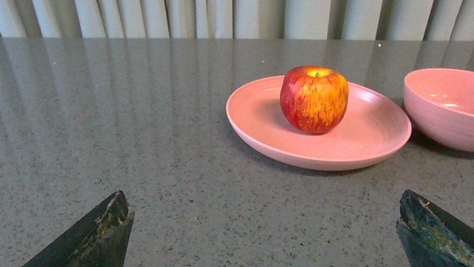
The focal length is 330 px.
Suppose the bowl seen at <449, 117> and a cup placed at the exact middle of the image trade positions. Which way does the bowl seen at <449, 117> travel, left or right? left
To tow the apple further from the centre of the photo, which side of it should the rope be tied to, left or right? right
If the gripper was sweeping leftward in the camera view to line up with the apple and stopped now, which describes its error, overshot or stopped short? overshot
